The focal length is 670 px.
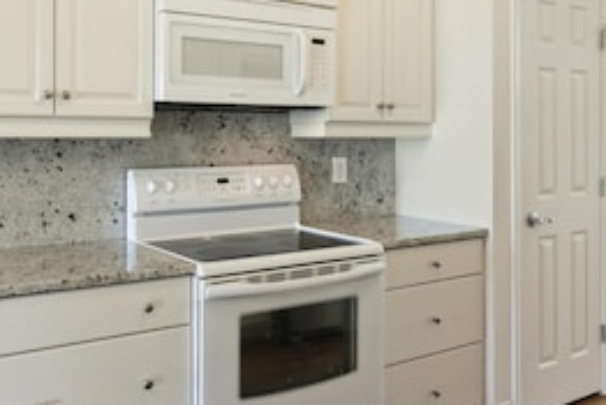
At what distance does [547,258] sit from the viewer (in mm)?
3295

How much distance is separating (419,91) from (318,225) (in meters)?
0.81

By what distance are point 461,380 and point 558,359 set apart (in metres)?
0.67

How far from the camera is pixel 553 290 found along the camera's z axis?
335cm

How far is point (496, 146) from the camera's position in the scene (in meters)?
3.03

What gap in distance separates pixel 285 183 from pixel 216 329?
0.95 metres

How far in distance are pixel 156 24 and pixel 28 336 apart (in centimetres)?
114

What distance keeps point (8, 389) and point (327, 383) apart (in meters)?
1.08

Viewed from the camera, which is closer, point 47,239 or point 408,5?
point 47,239

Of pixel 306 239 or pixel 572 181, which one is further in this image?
pixel 572 181

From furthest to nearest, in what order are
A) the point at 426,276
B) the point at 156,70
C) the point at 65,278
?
the point at 426,276 > the point at 156,70 > the point at 65,278

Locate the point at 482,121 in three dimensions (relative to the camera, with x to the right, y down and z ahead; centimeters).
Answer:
(83, -38, 306)

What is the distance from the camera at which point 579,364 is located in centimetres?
352

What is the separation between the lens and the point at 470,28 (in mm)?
3073

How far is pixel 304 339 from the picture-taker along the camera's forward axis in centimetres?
247

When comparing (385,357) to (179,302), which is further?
(385,357)

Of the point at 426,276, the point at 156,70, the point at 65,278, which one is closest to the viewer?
the point at 65,278

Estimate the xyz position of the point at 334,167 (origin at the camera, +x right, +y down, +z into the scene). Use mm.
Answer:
(159, -184, 3365)

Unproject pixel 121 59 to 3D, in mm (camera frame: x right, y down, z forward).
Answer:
(-647, -518, 2375)

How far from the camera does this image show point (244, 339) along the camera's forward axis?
2329mm

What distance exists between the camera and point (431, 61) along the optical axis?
127 inches

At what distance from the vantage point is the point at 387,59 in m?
3.10

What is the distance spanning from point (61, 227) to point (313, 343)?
1049 millimetres
